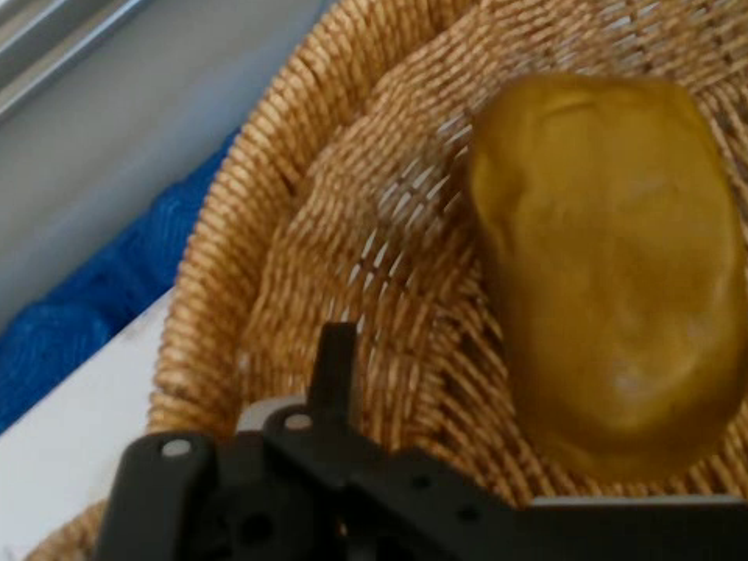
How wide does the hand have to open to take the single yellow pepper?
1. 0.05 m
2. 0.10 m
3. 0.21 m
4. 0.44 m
1

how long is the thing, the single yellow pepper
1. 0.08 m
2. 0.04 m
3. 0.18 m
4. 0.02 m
1

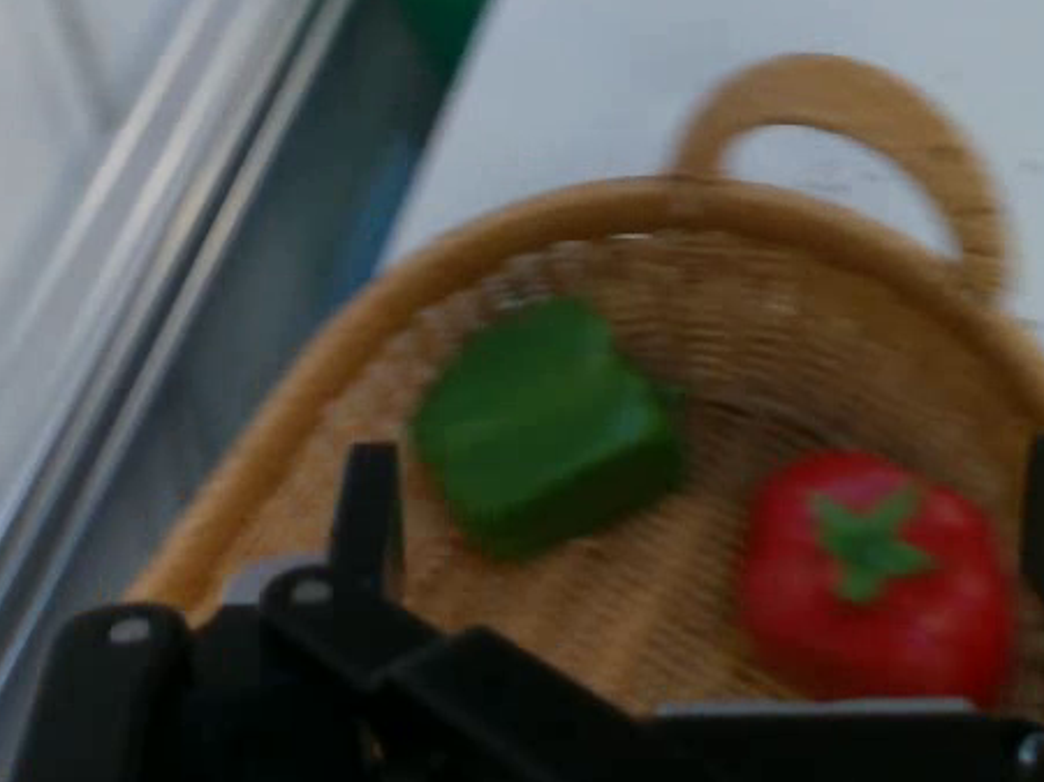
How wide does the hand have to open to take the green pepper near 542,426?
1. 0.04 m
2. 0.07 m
2

